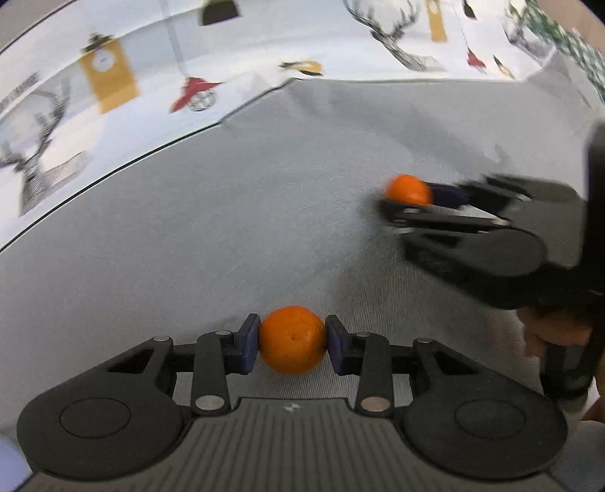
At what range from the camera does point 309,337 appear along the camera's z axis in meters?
0.125

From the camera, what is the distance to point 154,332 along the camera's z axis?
0.491 ft

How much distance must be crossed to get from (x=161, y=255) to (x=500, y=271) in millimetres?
190

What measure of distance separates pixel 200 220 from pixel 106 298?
0.284 ft

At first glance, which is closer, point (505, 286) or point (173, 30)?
point (505, 286)

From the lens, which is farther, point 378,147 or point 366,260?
point 378,147

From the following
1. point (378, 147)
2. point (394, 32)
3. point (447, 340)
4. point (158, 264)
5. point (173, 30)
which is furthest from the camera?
point (394, 32)

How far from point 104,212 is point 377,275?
0.212 meters

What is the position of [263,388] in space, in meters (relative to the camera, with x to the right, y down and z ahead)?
(-0.017, 0.073, 0.139)

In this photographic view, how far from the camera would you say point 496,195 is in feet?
0.465

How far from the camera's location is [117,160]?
0.215 metres

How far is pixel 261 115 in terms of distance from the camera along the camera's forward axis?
0.748ft

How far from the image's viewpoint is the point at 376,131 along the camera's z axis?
0.223 metres

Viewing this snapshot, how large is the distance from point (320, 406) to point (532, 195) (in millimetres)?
170

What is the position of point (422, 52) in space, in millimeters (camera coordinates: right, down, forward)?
(212, -331, 341)

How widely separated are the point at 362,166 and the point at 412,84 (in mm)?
178

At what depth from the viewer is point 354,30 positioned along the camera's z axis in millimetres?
319

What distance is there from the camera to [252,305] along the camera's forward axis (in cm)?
16.0

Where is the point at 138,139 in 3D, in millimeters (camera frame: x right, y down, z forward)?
(-151, -110, 226)

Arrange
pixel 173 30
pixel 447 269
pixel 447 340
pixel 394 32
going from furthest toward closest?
pixel 394 32, pixel 173 30, pixel 447 340, pixel 447 269

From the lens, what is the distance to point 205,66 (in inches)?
10.47

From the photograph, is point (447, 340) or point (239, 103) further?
point (239, 103)

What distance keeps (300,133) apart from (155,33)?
0.237m
